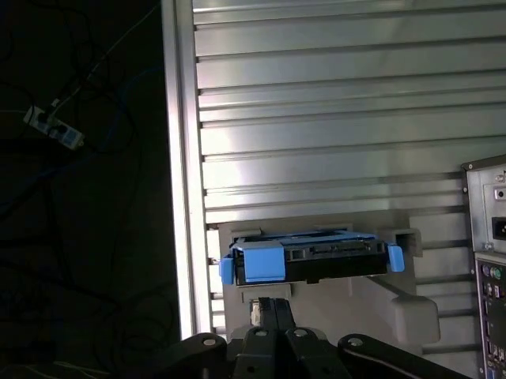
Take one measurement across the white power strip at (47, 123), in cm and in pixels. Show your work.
Real span ≈ 24.2 cm
Edges: (27, 112), (82, 144)
Apparent span = √((82 − 27)² + (144 − 112)²) = 64 px
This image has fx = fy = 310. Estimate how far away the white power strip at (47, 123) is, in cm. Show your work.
Distance from the camera = focal length × real span ÷ apparent span = 310 × 24.2 ÷ 64 = 117.2 cm
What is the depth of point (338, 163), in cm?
36.5
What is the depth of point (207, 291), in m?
0.357
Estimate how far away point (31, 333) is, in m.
1.168
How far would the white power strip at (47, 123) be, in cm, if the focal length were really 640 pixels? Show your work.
Distance from the camera = focal length × real span ÷ apparent span = 640 × 24.2 ÷ 64 = 242.0 cm
